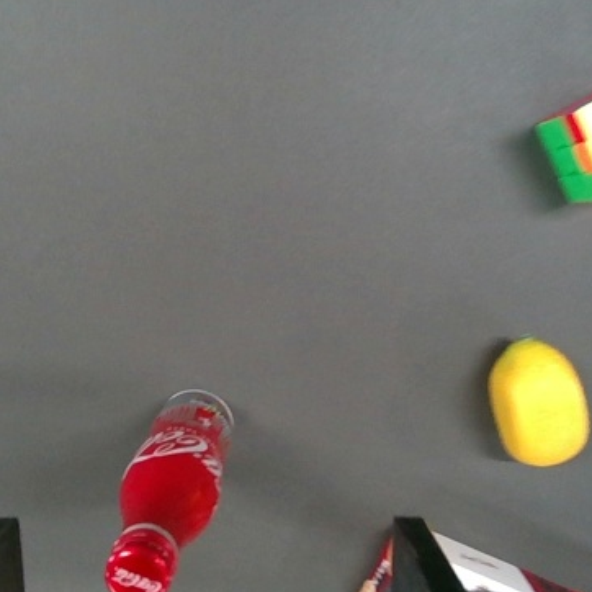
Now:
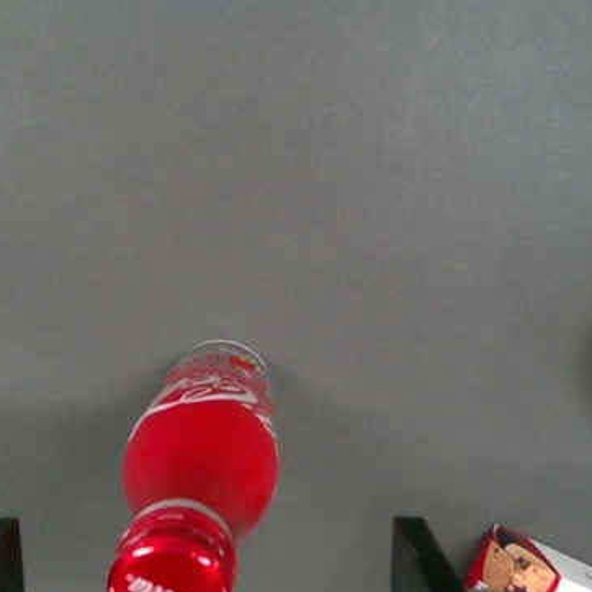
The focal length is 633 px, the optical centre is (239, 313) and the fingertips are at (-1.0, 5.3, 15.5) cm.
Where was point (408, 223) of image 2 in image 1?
[332, 299]
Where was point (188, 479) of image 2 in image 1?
[154, 510]
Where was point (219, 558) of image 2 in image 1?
[165, 558]
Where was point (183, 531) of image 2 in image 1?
[147, 544]
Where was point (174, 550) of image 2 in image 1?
[142, 554]
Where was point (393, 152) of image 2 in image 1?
[321, 246]
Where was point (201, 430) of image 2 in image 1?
[164, 477]
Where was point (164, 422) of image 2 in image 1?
[142, 470]
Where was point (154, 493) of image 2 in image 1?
[135, 517]
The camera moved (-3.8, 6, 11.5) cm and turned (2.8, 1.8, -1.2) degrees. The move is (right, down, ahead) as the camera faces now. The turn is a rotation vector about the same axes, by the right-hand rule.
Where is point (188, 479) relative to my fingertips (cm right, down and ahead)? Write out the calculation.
In image 1: (154, 510)
Lens distortion: small
Without the rotation = (154, 510) rotated by (-2.8, -1.8, 1.2) degrees = (128, 543)
Disparity in y = 543 - 479 = 64 px
Pixels from centre = 543 - 313 = 230 px
Depth = (focal length * move down - pixels from centre * move ahead) / disparity = (633 * 6 - 230 * 11.5) / 64 = (3798 - 2645) / 64 = 1153 / 64 = 18.0 cm
Right of the camera = (x - centre x) * depth / focal length = (188 - 239) * 18.0 / 633 = -1.5 cm
Down from the camera = (y - centre y) * depth / focal length = (479 - 313) * 18.0 / 633 = 4.7 cm
Offset = (right, down, depth) - fingertips = (-1.5, 4.7, 18.0) - (-1.0, 5.3, 15.5) = (-0.5, -0.6, 2.5) cm
If I closed now, would that point be between the fingertips? no
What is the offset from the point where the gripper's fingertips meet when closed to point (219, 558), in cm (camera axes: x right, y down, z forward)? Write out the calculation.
In image 1: (165, 558)
Lens distortion: small
Without the rotation = (165, 558) rotated by (-2.8, -1.8, 1.2) degrees = (137, 594)
Disparity in x = 137 - 219 = -82 px
Pixels from centre = 137 - 239 = -102 px
Depth = (focal length * move right - pixels from centre * move ahead) / disparity = (633 * (-3.8) - (-102) * 11.5) / (-82) = (-2405.4 - (-1173)) / (-82) = -1232.4 / (-82) = 15.0 cm
Right of the camera = (x - centre x) * depth / focal length = (219 - 239) * 15.0 / 633 = -0.5 cm
Down from the camera = (y - centre y) * depth / focal length = (558 - 313) * 15.0 / 633 = 5.8 cm
Offset = (right, down, depth) - fingertips = (-0.5, 5.8, 15.0) - (-1.0, 5.3, 15.5) = (0.5, 0.5, -0.5) cm
If I closed now, would that point be between the fingertips? yes
